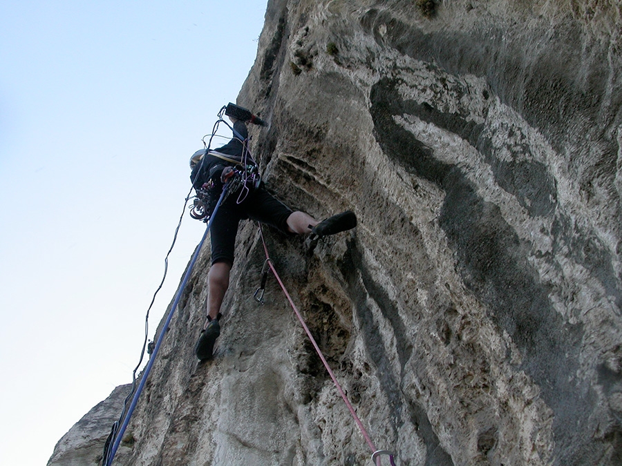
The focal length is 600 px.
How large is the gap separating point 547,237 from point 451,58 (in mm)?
1235

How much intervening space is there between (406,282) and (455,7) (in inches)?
64.6

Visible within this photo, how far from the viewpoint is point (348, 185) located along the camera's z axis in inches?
190

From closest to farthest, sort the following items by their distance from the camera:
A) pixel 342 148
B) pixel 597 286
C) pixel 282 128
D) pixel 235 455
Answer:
pixel 597 286 → pixel 235 455 → pixel 342 148 → pixel 282 128

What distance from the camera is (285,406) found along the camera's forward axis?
4473mm

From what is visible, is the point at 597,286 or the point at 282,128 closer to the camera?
the point at 597,286

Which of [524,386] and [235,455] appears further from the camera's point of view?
[235,455]

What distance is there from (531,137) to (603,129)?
0.45 m

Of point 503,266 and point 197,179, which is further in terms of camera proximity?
point 197,179

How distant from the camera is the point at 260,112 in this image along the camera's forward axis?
24.5 feet

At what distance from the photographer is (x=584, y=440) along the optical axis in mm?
2279

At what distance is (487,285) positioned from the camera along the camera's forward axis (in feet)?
10.1

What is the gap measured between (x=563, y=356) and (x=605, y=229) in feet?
1.82

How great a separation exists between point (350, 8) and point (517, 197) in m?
2.02

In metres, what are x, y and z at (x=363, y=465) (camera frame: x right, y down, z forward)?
(0.31, 1.35, 3.50)

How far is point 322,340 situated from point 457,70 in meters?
2.34

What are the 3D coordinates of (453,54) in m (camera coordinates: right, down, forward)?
(0.80, -1.01, 3.41)

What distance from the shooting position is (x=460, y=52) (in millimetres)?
3348

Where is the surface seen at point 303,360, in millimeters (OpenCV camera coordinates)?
(-55, 961, 4531)

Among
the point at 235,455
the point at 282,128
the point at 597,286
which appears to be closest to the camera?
the point at 597,286

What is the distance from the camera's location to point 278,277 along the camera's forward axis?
5.18m

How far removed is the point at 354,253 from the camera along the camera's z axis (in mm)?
4484

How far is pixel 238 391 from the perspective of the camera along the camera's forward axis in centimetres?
458
